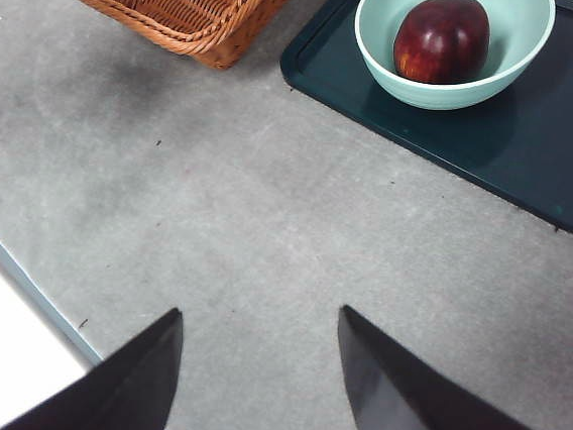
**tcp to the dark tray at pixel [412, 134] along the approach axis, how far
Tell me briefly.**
About 8.8in along the axis.

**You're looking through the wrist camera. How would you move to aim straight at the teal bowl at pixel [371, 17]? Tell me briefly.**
The move is 3.2in to the right and 3.3in up.

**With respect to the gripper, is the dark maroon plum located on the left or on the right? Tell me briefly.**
right

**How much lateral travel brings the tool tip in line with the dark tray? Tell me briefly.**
4.4in to the right, more or less.

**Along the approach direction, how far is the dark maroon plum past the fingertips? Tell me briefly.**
Approx. 8.3in.

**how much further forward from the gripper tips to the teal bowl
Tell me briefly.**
9.9in or so.

